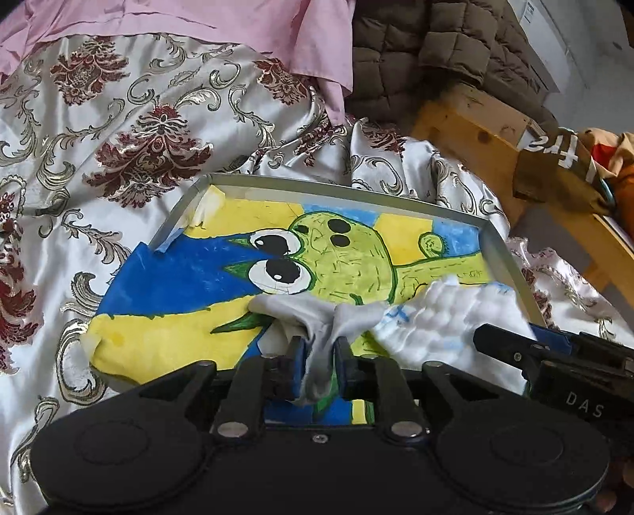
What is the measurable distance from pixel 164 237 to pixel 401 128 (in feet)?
1.836

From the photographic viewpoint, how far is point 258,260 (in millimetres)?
270

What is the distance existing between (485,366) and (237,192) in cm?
29.9

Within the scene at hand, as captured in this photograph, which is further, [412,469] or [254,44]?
[254,44]

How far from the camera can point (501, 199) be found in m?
0.422

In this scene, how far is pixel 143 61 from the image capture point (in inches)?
12.91

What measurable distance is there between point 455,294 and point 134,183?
0.372 m

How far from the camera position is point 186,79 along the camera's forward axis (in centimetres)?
34.5

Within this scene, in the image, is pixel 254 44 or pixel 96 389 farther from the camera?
pixel 254 44

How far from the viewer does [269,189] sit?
0.326 meters

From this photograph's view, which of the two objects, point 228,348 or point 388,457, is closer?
point 388,457

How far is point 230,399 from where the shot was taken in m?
0.071

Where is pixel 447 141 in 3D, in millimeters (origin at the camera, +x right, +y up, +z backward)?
(253, 264, -510)

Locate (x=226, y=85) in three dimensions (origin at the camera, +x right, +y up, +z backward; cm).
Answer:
(-14.4, 28.7, -36.8)

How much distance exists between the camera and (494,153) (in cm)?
42.7

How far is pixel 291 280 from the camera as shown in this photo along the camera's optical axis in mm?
259

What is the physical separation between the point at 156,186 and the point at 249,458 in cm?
36.2

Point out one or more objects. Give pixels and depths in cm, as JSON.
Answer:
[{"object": "painted tray", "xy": [511, 273], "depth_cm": 27.7}, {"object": "satin bedspread", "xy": [119, 139], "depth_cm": 26.6}]
